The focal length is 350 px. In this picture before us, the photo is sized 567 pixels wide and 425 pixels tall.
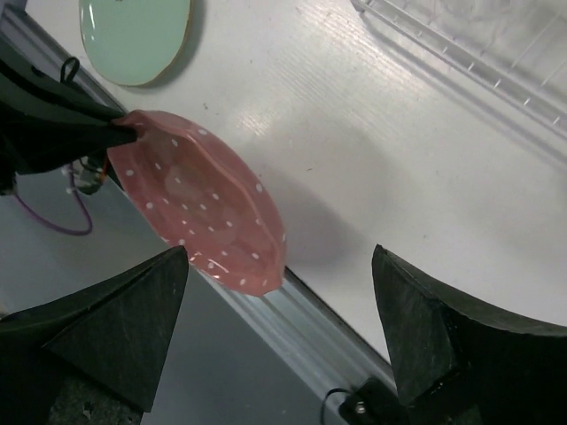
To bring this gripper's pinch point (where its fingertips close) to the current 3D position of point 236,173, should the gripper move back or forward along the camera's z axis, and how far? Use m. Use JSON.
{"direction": "forward", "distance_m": 0.084}

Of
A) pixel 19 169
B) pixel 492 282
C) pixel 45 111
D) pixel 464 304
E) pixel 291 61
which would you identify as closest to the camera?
pixel 464 304

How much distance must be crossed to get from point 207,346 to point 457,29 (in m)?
0.492

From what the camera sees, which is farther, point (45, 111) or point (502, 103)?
point (502, 103)

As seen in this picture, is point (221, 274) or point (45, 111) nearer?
point (45, 111)

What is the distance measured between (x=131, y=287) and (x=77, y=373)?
28 mm

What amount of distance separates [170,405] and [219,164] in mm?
485

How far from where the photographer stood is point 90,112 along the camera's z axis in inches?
10.13

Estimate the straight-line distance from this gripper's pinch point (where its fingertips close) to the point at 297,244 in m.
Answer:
0.277

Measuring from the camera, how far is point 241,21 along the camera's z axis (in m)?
0.415

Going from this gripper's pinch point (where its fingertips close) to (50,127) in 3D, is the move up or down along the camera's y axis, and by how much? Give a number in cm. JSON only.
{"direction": "up", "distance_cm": 7.5}

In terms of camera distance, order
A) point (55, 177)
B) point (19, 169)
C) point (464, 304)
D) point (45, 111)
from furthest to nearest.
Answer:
point (55, 177) → point (19, 169) → point (45, 111) → point (464, 304)

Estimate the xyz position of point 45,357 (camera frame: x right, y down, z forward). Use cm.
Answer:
(-4.6, 2.8, 6.5)

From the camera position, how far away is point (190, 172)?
0.931 feet

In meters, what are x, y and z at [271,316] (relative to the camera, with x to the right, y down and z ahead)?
(-0.025, 0.137, 0.450)

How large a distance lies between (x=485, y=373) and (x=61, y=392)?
8.2 centimetres

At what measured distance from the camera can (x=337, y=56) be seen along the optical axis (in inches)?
14.76

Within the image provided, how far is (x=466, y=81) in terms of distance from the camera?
0.329 meters

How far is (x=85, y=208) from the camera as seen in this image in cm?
56.9

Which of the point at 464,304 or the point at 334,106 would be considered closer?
the point at 464,304

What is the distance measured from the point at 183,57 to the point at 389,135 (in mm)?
287

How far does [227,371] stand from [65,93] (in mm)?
403

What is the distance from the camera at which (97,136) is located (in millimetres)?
267

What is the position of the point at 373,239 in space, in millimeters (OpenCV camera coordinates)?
(92, 32, 386)

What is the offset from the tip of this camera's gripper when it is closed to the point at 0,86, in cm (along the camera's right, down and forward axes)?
(-16.0, -8.9, 4.7)

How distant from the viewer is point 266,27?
1.323 ft

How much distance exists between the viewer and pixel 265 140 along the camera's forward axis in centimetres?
42.3
